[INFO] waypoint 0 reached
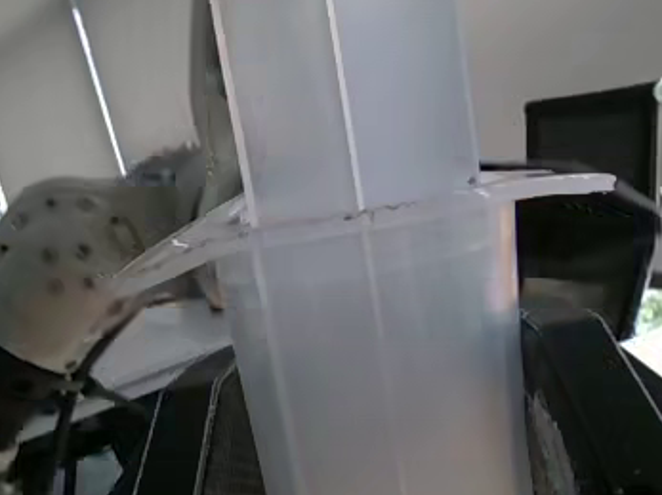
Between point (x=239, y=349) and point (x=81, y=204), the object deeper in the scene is point (x=81, y=204).
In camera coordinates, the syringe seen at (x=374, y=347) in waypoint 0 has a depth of 7.9 centimeters.
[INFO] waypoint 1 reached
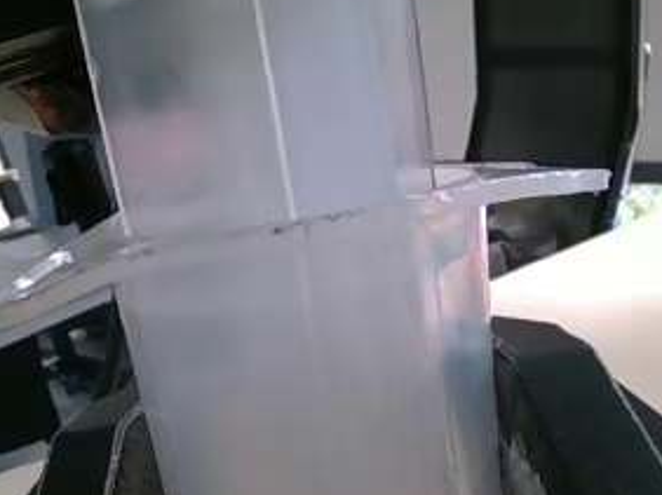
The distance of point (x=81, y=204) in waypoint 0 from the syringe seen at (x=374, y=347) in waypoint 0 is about 20.1 centimeters.
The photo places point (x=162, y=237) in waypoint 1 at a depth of 8.0 centimeters.
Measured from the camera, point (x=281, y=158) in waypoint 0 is 8.0 centimeters away.
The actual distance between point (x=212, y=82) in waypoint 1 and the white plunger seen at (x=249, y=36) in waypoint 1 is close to 0.5 centimeters.
